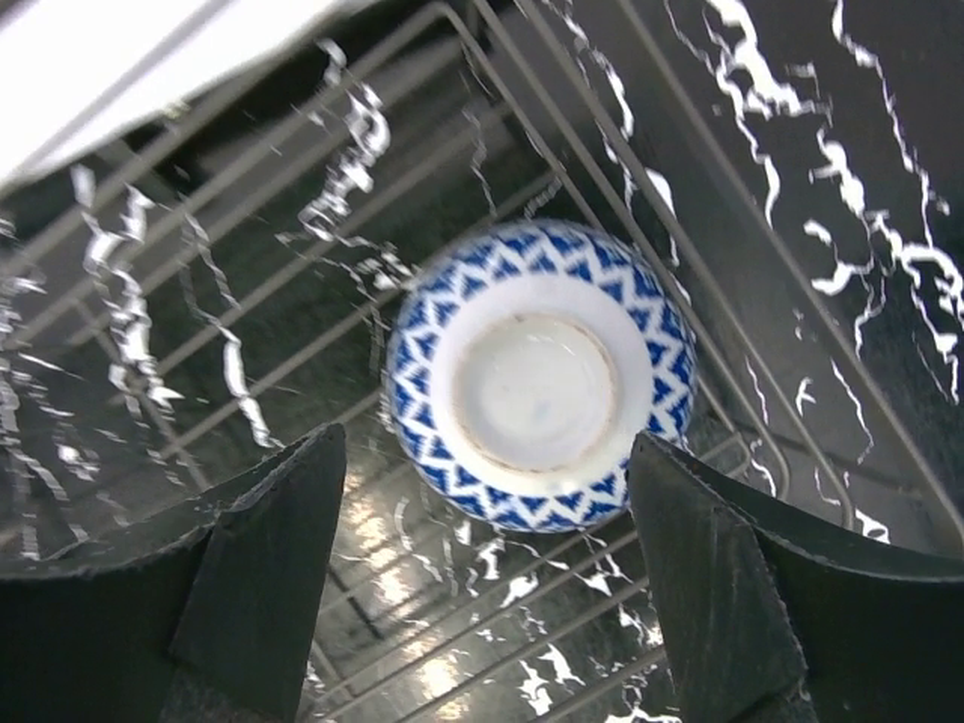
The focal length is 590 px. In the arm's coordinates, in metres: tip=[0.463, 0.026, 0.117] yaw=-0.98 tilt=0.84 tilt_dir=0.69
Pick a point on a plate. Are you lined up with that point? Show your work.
Plate: at (539, 347)
Spot straight below the gripper: (492, 428)
Offset right in the image ~ 0.015 m
Offset up in the image ~ 0.024 m
Image right, in the arm's axes = (cos(yaw), sin(yaw)) = (cos(-0.98), sin(-0.98)) = (0.557, -0.830)
Image up, in the arm's axes = (-sin(yaw), cos(yaw)) = (0.830, 0.557)
Move = offset right * image right + offset up * image up = 0.015 * (0.557, -0.830) + 0.024 * (0.830, 0.557) = (0.028, 0.001) m
New position = tip + move = (0.463, 0.026) + (0.028, 0.001) = (0.491, 0.027) m
Distance to move = sqrt(0.028**2 + 0.001**2) = 0.028 m
Lined up (within 0.02 m)? 0.028 >= 0.02, so no
